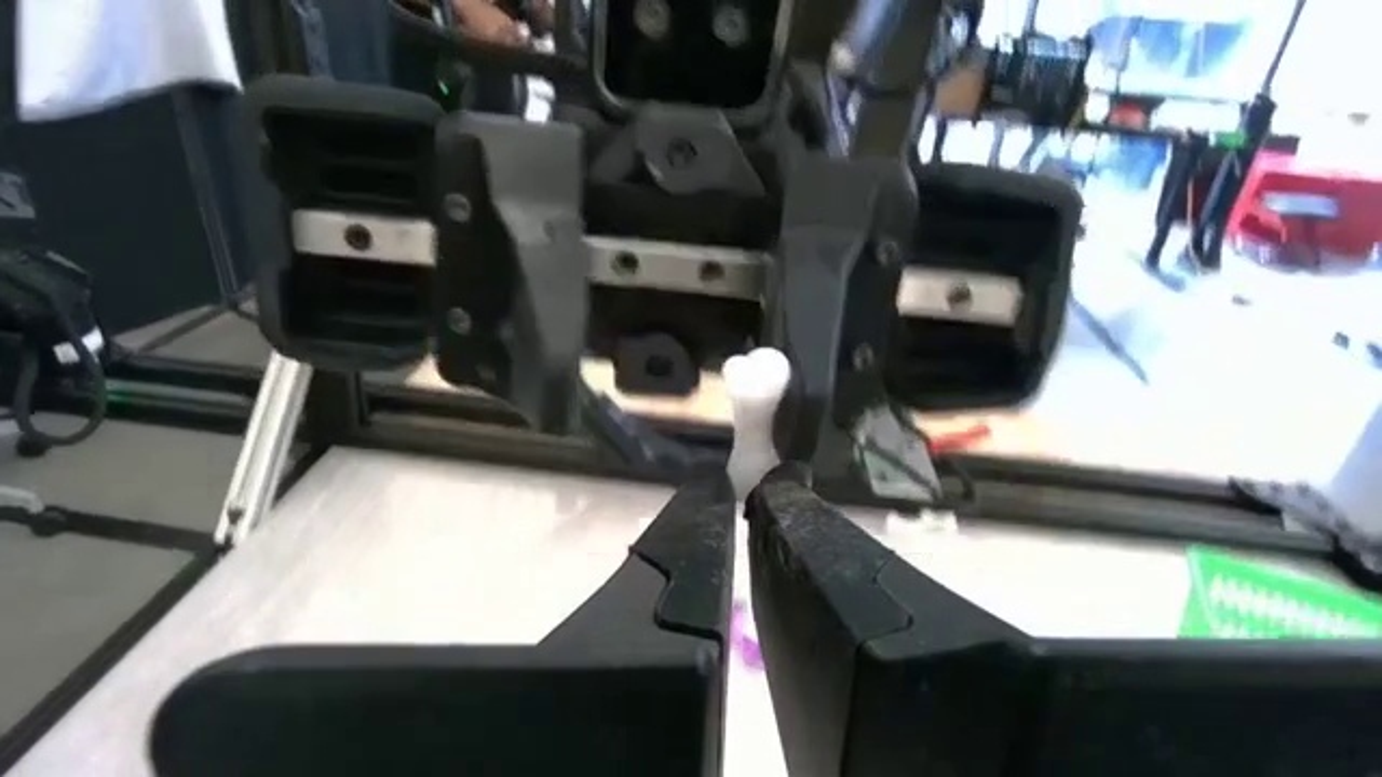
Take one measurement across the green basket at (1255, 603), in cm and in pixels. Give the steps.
True span: about 8.8 cm
Edges: (1190, 593), (1357, 593)
Span in pixels = 1357 - 1190 = 167 px
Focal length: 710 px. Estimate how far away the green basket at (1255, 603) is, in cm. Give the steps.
Depth = focal length * true span / span in pixels = 710 * 8.8 / 167 = 37.4 cm
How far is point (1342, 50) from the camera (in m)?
3.392
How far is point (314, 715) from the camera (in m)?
0.034
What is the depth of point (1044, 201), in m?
0.161
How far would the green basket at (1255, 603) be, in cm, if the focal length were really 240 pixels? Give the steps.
Depth = focal length * true span / span in pixels = 240 * 8.8 / 167 = 12.6 cm
